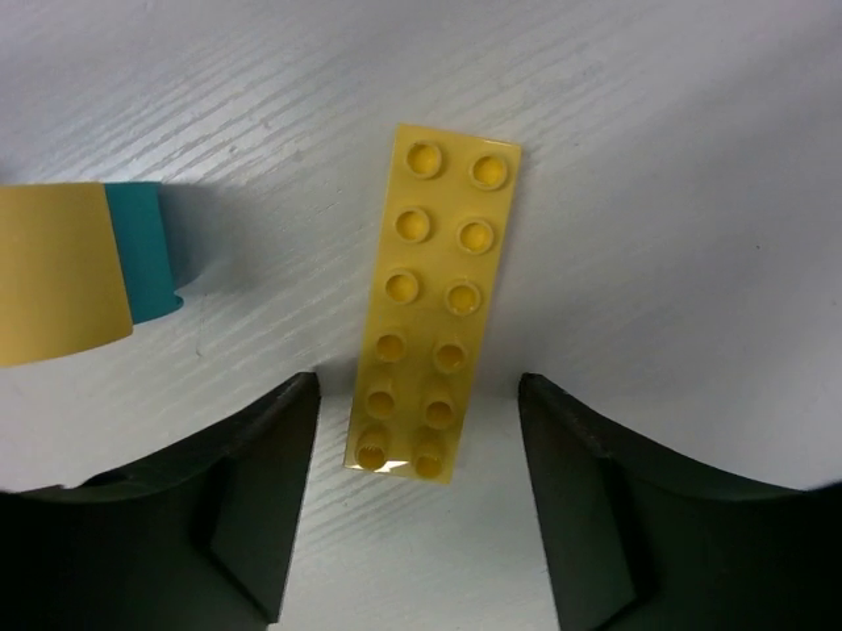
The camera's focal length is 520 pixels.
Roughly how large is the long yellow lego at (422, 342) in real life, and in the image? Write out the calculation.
Physical size ≈ 9.4 cm
Endpoints: (398, 474), (460, 134)
Size in pixels = sqrt((460 - 398)^2 + (474 - 134)^2) = 346 px
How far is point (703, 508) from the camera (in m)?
0.053
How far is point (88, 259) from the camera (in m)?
0.098
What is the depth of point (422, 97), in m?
0.131
